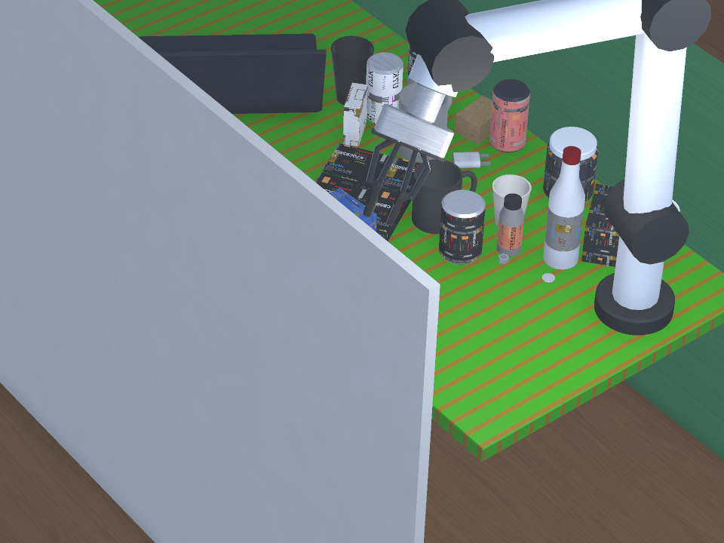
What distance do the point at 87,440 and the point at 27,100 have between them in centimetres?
76.6

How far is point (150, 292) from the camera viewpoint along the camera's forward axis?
4001 millimetres

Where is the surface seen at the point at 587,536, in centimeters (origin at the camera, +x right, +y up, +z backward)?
(43.9, -51.7, -449.0)

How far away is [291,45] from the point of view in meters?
4.377

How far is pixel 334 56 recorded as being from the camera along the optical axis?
419.1cm

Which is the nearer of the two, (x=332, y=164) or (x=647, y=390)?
(x=332, y=164)

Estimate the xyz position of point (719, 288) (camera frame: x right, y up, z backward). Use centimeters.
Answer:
(60.5, -2.9, -389.6)

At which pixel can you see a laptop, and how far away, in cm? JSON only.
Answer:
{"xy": [250, 70], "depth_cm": 408.1}

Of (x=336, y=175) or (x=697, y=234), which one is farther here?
(x=697, y=234)

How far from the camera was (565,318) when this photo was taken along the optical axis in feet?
12.559

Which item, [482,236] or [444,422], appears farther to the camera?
[482,236]

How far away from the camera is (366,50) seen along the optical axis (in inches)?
166.77

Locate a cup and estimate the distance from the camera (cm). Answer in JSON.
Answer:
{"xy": [350, 63], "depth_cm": 418.0}

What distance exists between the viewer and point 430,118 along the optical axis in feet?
11.381

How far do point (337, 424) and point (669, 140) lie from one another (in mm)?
684

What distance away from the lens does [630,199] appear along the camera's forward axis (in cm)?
366.2

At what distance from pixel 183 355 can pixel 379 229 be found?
406mm

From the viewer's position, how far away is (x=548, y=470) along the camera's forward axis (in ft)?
15.168

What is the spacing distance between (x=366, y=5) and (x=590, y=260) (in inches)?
51.02
